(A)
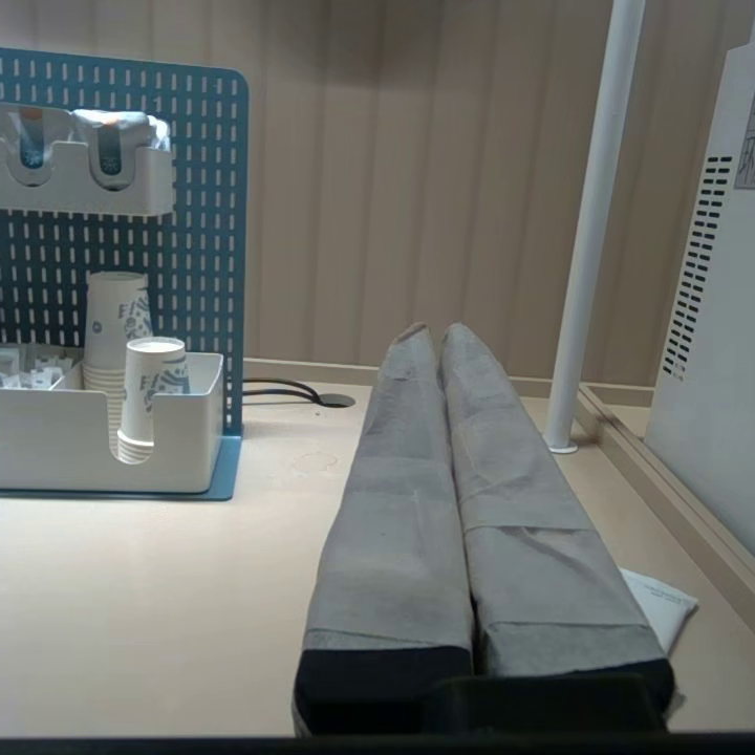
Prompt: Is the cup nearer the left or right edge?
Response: left

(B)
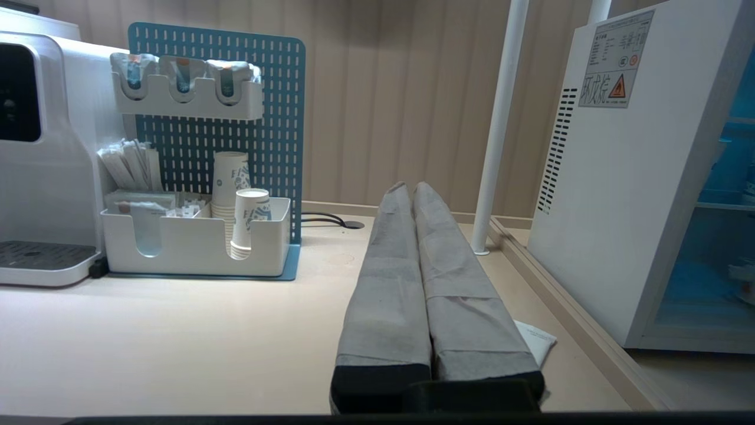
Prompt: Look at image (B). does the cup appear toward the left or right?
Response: left

